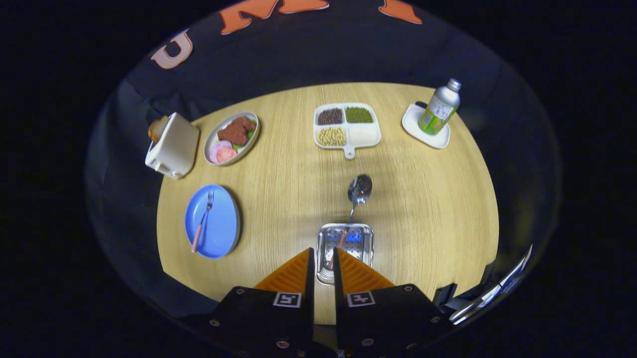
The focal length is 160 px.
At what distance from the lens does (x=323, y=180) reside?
0.338 metres

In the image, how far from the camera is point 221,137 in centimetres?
40.6

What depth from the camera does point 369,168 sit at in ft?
1.085

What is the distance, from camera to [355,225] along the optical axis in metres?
0.263

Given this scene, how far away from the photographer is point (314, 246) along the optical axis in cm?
29.3

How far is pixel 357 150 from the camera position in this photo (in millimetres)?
350

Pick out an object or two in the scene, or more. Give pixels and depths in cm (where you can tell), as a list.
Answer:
- fork (202, 223): 33.5 cm
- spoon (359, 189)
- blue plate (222, 226): 32.7 cm
- green bottle (440, 107): 22.7 cm
- white toaster (171, 145)
- metal wire cutlery holder (321, 234)

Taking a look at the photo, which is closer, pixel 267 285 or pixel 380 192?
pixel 267 285

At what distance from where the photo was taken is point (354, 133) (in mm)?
353

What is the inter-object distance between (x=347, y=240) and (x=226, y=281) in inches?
13.11

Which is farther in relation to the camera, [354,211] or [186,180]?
[186,180]

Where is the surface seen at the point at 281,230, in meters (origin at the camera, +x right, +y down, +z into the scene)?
(-0.083, 0.106, 0.313)

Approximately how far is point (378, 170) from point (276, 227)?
0.251 meters

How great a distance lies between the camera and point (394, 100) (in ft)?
1.290

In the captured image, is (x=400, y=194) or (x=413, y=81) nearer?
(x=400, y=194)

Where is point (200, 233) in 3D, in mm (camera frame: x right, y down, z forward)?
(-324, 147, 325)

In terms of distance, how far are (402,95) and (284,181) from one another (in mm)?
470

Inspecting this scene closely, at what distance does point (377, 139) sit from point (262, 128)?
31.8cm
